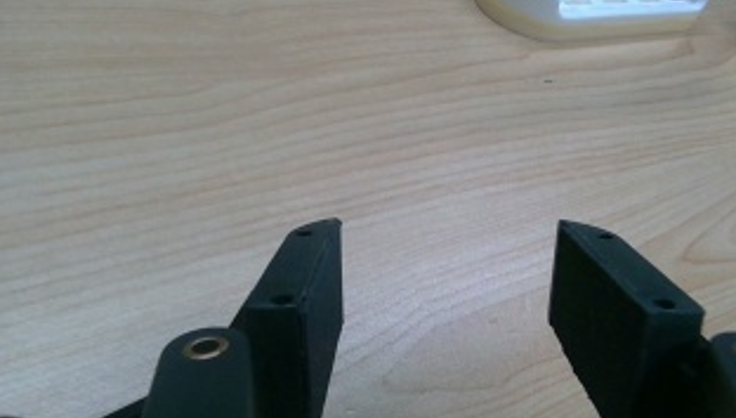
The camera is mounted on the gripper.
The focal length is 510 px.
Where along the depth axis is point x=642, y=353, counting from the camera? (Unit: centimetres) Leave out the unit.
6.9

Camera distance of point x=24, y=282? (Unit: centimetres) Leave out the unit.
13.7

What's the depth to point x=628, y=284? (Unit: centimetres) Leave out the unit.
7.4

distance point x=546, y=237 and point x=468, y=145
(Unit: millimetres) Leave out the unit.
50

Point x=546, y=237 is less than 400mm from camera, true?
yes

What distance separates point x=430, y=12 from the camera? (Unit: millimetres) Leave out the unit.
272

